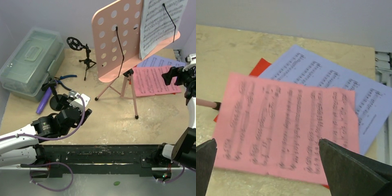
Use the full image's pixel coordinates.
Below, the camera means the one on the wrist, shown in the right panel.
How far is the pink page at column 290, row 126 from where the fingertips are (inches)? 9.7 in
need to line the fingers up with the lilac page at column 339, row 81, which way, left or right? Right
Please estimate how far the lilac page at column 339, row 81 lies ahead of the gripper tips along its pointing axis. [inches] 10.5 in
